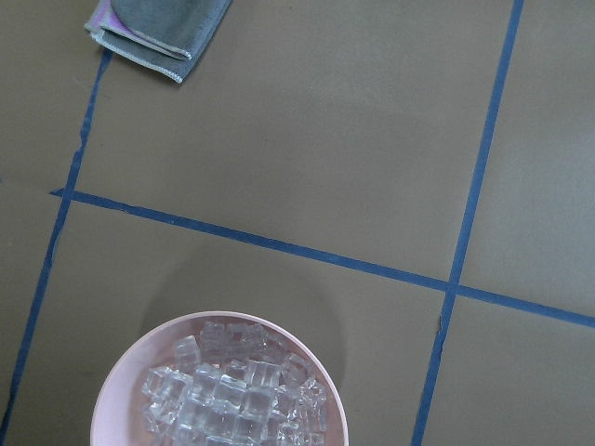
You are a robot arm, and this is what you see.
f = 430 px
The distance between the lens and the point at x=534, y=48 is 44.1 centimetres.
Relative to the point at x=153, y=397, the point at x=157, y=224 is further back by 5.8 centimetres.
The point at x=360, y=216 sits 43.6 centimetres from the camera.
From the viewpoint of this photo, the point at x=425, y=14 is 44.6 centimetres away.
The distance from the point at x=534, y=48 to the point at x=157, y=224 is 42.7 centimetres.
